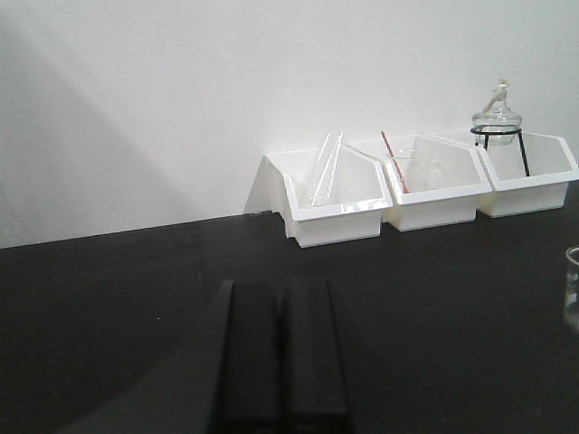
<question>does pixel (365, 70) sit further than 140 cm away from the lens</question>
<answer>no</answer>
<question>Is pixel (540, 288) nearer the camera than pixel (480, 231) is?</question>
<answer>yes</answer>
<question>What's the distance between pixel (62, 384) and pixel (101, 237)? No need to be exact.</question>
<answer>41 cm</answer>
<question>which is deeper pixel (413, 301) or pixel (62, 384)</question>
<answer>pixel (413, 301)</answer>
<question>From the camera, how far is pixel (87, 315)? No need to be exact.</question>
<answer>53 cm</answer>
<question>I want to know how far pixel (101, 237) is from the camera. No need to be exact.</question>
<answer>79 cm</answer>
